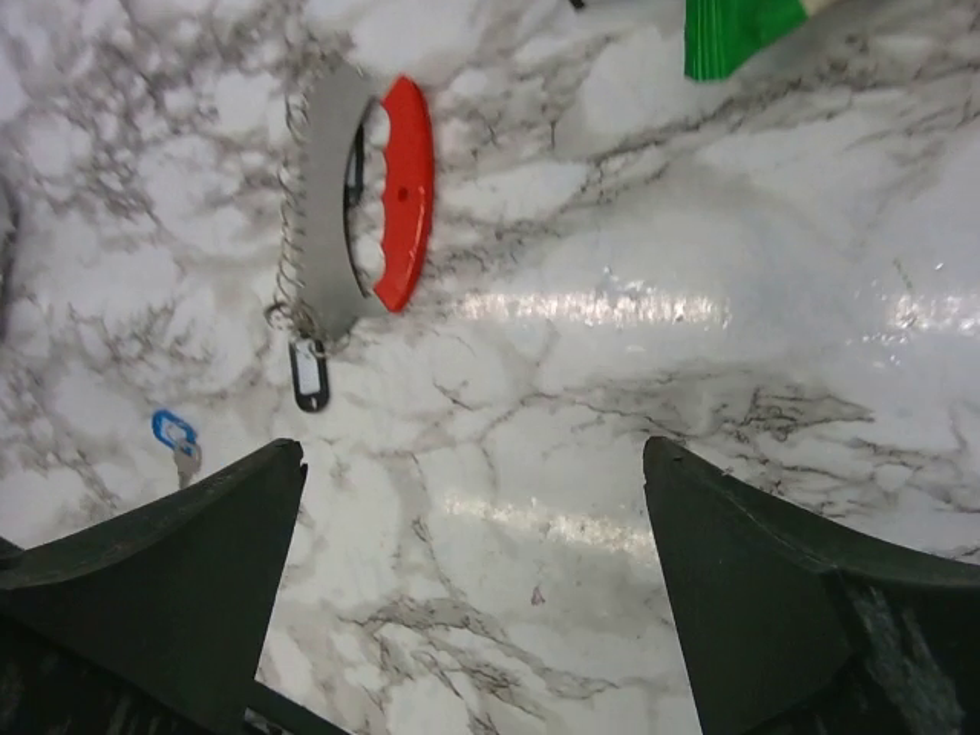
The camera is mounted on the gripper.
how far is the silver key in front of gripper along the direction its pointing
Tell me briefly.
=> The silver key: 5 in.
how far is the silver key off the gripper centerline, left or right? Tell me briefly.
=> Roughly 8 in left for the silver key.
